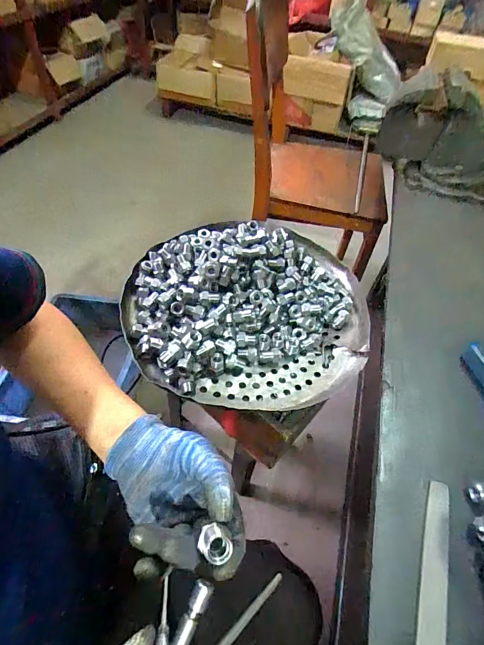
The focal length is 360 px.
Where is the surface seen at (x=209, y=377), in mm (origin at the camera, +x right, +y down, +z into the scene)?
(-46, 78, 509)

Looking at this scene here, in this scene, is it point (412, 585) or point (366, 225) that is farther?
point (366, 225)

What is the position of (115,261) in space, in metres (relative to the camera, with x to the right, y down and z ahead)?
(-0.531, -0.257, 1.507)

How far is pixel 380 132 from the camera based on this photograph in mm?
791

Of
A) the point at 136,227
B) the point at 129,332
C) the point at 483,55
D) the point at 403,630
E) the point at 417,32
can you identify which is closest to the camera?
the point at 403,630

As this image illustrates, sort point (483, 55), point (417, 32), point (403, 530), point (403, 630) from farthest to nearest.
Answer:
1. point (417, 32)
2. point (483, 55)
3. point (403, 530)
4. point (403, 630)

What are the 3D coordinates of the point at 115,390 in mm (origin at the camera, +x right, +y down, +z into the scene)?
(-119, 64, 340)

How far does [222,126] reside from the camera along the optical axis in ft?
6.409

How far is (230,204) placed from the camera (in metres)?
1.427

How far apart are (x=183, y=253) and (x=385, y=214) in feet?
2.071

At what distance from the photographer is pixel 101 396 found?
13.00 inches

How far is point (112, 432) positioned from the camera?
312 mm

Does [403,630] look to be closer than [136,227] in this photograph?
Yes

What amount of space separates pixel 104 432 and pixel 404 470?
1.061 ft

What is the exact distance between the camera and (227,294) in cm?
53.2

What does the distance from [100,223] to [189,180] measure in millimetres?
492

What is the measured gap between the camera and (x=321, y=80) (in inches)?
80.90

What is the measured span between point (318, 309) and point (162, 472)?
370 millimetres

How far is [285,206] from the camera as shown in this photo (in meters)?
1.035

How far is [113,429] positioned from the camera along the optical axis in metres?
0.313

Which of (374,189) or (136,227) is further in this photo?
(136,227)

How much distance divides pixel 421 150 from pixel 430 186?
0.264 feet

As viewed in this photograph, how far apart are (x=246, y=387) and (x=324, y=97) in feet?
7.130
